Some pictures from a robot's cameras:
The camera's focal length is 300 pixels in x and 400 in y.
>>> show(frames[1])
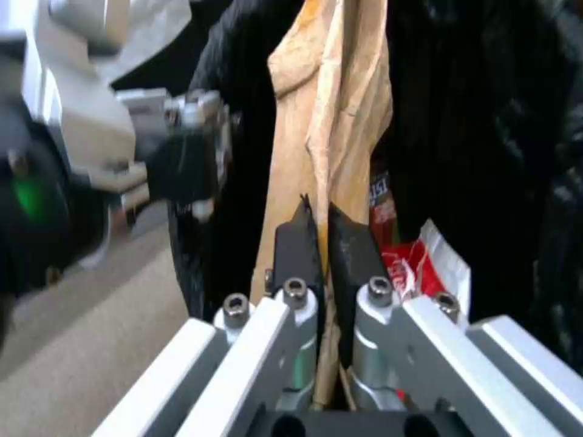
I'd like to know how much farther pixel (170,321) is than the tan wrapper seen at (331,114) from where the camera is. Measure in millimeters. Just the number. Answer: 414
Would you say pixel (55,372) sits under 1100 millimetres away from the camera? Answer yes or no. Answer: Yes.
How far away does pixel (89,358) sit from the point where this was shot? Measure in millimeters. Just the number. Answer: 525
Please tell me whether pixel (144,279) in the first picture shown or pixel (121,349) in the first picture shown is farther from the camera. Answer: pixel (144,279) in the first picture shown
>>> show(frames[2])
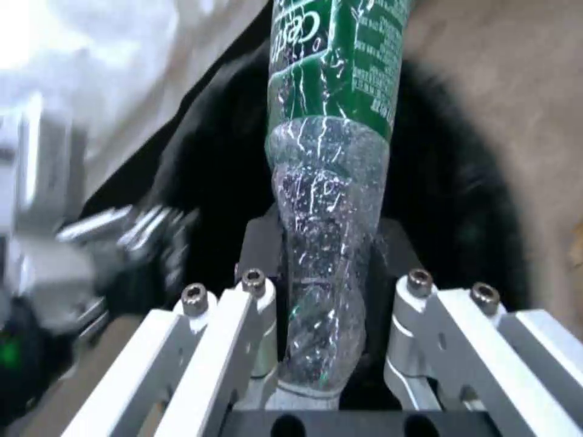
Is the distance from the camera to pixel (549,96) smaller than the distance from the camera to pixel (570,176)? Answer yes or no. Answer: No.
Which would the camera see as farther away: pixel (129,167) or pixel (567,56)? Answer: pixel (567,56)
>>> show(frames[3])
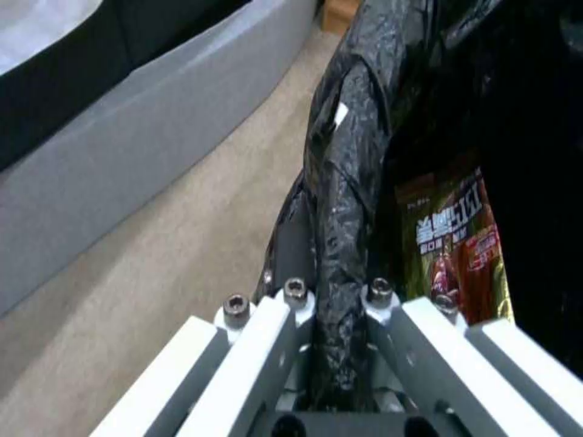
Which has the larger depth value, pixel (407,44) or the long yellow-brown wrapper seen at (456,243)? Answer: long yellow-brown wrapper seen at (456,243)
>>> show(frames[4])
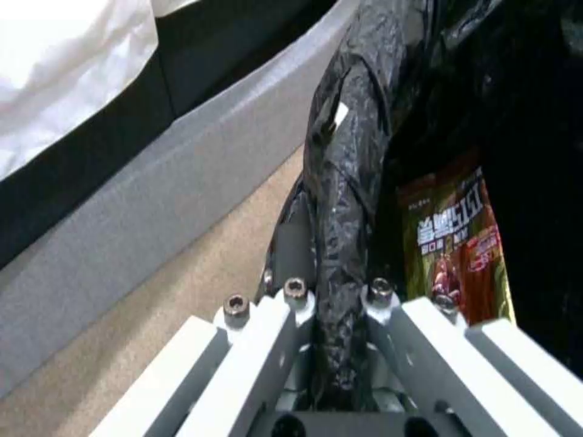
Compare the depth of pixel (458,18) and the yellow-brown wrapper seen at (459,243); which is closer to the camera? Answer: pixel (458,18)
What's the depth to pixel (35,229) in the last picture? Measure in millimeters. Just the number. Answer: 349
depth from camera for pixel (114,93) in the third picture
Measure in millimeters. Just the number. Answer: 464
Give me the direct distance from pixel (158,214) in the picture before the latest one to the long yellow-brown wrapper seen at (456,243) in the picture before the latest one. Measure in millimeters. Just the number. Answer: 532
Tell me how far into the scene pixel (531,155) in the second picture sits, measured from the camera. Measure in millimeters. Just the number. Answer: 580
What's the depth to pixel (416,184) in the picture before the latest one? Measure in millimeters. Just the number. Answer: 237
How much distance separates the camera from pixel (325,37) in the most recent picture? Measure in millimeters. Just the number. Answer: 670
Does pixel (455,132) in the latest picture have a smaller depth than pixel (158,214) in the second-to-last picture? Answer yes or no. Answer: Yes.
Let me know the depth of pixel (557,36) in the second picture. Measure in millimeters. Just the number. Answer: 719
